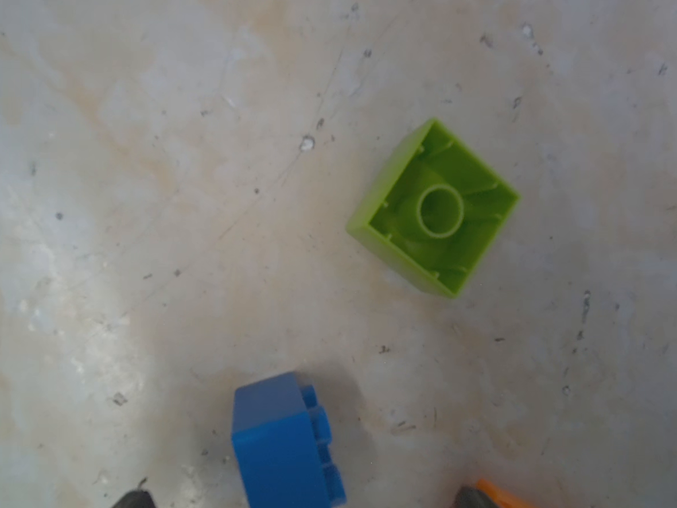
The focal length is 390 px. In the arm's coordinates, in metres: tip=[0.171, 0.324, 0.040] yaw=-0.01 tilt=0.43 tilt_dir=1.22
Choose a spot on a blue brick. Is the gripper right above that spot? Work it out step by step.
Blue brick: at (281, 438)
Going straight down, the gripper lands at: (308, 500)
Gap right in the image: about -0.006 m
Gap up in the image: about 0.015 m
Image right, in the arm's axes = (cos(yaw), sin(yaw)) = (cos(-0.01), sin(-0.01)) = (1.000, -0.010)
Image up, in the arm's axes = (-sin(yaw), cos(yaw)) = (0.010, 1.000)
Move = gap right * image right + gap up * image up = -0.006 * (1.000, -0.010) + 0.015 * (0.010, 1.000) = (-0.006, 0.015) m
New position = tip + move = (0.171, 0.324) + (-0.006, 0.015) = (0.165, 0.339) m
Distance to move = sqrt((-0.006)^2 + 0.015^2) = 0.016 m
Lined up (within 0.02 m)? 0.016 < 0.02, so yes
